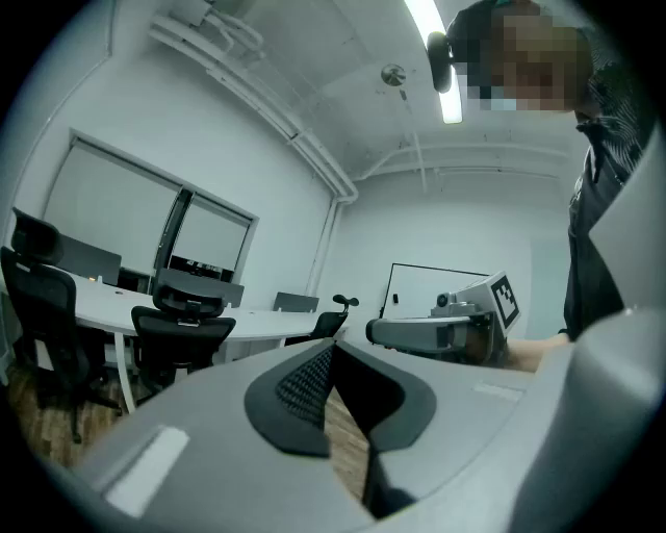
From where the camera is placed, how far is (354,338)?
7.143 feet

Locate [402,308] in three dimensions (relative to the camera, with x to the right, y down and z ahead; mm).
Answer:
(840, 556, 1773)

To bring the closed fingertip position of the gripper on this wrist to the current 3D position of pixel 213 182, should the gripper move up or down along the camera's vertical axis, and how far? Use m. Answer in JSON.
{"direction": "up", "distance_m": 0.843}

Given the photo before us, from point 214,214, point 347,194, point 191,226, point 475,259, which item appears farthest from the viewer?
point 347,194

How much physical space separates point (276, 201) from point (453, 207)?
2507 mm

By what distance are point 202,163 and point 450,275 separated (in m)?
2.89

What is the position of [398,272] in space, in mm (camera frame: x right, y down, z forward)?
(835, 119, 1925)

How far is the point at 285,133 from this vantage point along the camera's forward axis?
5.020 feet

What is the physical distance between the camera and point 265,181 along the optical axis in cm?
168.7

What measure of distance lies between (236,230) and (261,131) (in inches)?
50.02

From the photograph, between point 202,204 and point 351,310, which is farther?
point 351,310

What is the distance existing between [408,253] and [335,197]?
156.7 centimetres

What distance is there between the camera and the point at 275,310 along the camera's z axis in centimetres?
190.6

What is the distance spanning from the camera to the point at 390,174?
2.63m

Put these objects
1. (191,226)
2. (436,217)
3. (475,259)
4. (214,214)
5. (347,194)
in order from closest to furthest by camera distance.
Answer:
(191,226), (214,214), (475,259), (436,217), (347,194)

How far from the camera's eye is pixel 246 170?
146.1 cm

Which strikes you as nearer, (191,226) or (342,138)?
(191,226)

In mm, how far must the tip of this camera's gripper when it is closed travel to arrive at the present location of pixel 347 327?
2316

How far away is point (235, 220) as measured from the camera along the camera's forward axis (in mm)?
1616

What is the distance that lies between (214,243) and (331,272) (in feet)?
5.88

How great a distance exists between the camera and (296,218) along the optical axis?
213.7cm

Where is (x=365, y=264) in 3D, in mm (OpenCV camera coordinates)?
(513, 31, 2418)

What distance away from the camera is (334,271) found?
265.5 centimetres

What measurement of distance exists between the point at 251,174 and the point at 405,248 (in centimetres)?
223.5

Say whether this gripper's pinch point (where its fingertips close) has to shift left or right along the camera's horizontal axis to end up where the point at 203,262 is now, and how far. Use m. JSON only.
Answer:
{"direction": "left", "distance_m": 1.385}

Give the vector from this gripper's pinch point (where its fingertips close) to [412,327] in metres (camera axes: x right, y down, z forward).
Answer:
(0.065, 0.006, 0.019)
